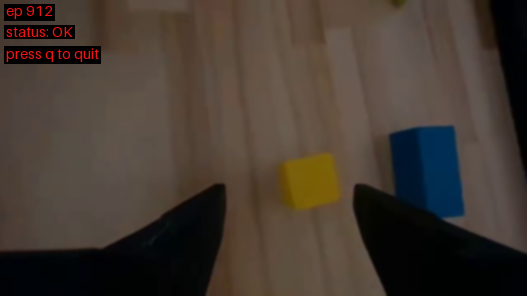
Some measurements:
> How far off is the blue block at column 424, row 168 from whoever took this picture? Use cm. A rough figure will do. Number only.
17
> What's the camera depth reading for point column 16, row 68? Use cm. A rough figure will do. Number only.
16
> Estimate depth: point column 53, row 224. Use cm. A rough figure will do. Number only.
15
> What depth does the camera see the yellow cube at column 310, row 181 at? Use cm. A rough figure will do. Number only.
15
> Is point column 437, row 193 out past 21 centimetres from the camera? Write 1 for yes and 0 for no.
0
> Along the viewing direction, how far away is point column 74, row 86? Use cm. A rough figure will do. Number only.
16
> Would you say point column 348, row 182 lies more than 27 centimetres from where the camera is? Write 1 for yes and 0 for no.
0
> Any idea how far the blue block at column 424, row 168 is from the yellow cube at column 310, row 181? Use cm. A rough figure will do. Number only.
8
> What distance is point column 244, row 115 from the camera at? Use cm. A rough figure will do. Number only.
18
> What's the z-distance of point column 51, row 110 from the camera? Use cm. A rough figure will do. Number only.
16
